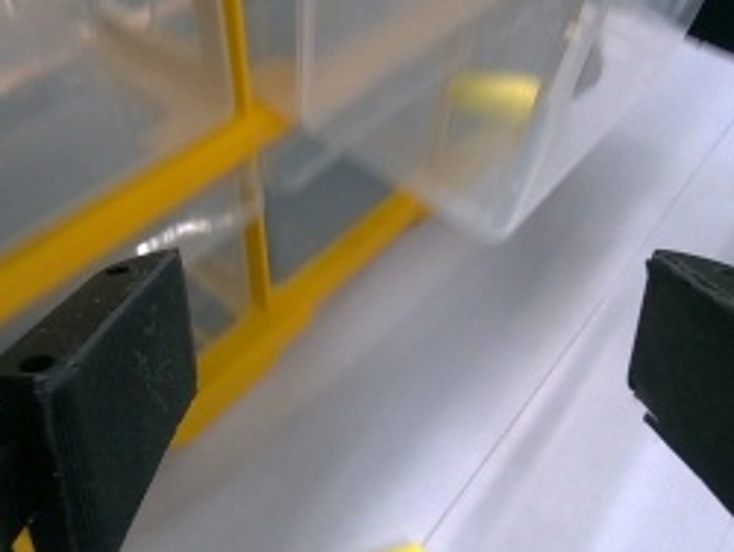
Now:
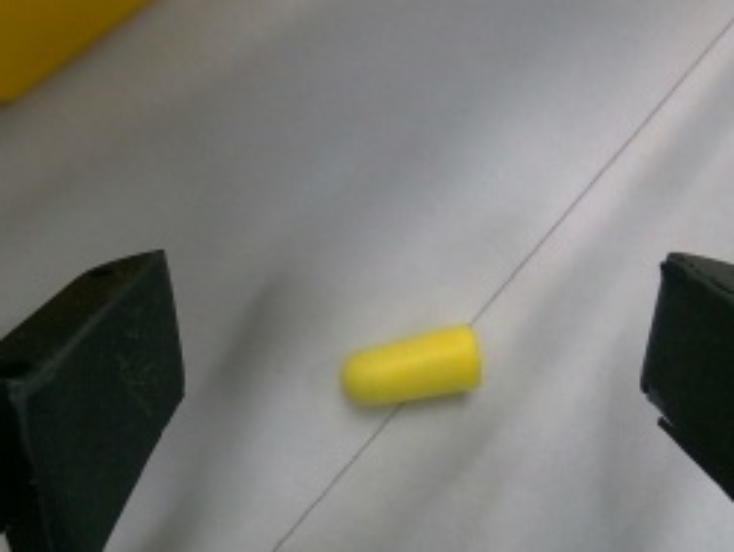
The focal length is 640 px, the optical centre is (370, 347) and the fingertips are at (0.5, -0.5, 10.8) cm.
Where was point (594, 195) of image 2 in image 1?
[485, 469]
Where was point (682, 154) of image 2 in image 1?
[532, 441]
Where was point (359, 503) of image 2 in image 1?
out of view
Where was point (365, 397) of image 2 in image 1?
out of view
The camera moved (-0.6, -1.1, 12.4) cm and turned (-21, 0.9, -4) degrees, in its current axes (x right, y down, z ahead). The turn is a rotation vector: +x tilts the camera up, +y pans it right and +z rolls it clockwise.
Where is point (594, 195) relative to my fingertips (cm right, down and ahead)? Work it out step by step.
In image 1: (485, 469)
Lens distortion: small
Without the rotation = (485, 469) rotated by (21, -0.9, 4) degrees = (474, 239)
Disparity in x = 474 - 594 = -120 px
Pixels from centre = 474 - 370 = 104 px
Depth = (focal length · move right - pixels from centre · move ahead) / disparity = (640 · (-0.6) - 104 · 12.4) / (-120) = (-384 - 1289.6) / (-120) = -1673.6 / (-120) = 13.9 cm
Right of the camera = (x - centre x) · depth / focal length = (594 - 370) · 13.9 / 640 = 4.9 cm
Down from the camera = (y - centre y) · depth / focal length = (195 - 347) · 13.9 / 640 = -3.3 cm
From the fingertips = (right, down, depth) - fingertips = (4.9, -3.3, 13.9) - (0.5, -0.5, 10.8) = (4.4, -2.8, 3.1) cm
Between the fingers? no
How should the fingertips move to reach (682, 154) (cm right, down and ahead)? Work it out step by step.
In image 1: (532, 441)
Lens distortion: small
Without the rotation = (532, 441) rotated by (21, -0.9, 4) degrees = (524, 215)
Disparity in x = 524 - 682 = -158 px
Pixels from centre = 524 - 370 = 154 px
Depth = (focal length · move right - pixels from centre · move ahead) / disparity = (640 · (-0.6) - 154 · 12.4) / (-158) = (-384 - 1909.6) / (-158) = -2293.6 / (-158) = 14.5 cm
Right of the camera = (x - centre x) · depth / focal length = (682 - 370) · 14.5 / 640 = 7.1 cm
Down from the camera = (y - centre y) · depth / focal length = (154 - 347) · 14.5 / 640 = -4.4 cm
From the fingertips = (right, down, depth) - fingertips = (7.1, -4.4, 14.5) - (0.5, -0.5, 10.8) = (6.6, -3.9, 3.7) cm
Between the fingers? no
